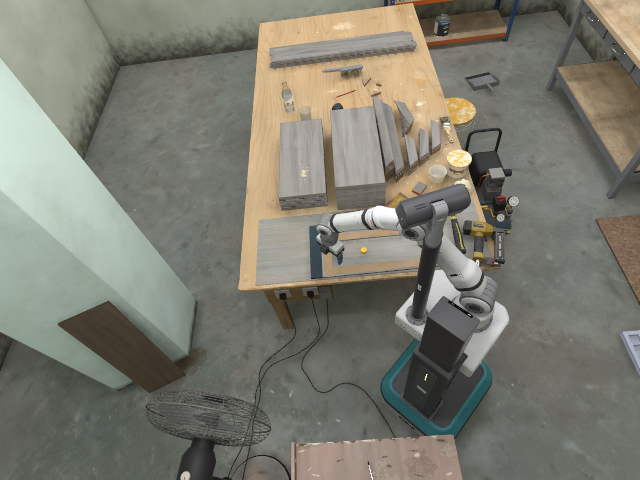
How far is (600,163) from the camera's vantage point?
319.3cm

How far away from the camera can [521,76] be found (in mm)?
3868

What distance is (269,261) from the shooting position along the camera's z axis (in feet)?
6.767

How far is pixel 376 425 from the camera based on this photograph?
7.635 feet

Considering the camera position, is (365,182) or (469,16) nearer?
(365,182)

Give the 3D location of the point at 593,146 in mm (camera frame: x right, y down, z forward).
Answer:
(2184, -747, 3296)

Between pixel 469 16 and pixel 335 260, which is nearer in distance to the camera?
pixel 335 260

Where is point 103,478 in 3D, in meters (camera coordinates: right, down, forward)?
(-1.221, 1.345, 2.328)

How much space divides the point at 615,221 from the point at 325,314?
2.118m

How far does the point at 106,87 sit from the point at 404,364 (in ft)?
13.677

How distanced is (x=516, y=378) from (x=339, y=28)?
275.3cm

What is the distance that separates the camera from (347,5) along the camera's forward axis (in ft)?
14.028

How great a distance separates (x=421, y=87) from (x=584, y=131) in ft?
5.485

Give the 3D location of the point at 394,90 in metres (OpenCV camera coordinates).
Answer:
(0.489, -0.981, 2.707)

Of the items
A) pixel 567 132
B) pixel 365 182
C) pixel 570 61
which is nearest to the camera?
pixel 365 182

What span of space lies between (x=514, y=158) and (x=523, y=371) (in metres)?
1.731

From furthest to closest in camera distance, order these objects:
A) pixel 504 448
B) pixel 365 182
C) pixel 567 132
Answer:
pixel 567 132, pixel 504 448, pixel 365 182

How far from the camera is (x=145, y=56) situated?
182.89 inches

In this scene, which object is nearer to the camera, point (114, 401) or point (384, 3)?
point (114, 401)

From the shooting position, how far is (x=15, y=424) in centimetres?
255.4

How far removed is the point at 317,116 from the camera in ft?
8.681

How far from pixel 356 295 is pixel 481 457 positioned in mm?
1158

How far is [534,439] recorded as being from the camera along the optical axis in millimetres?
2204
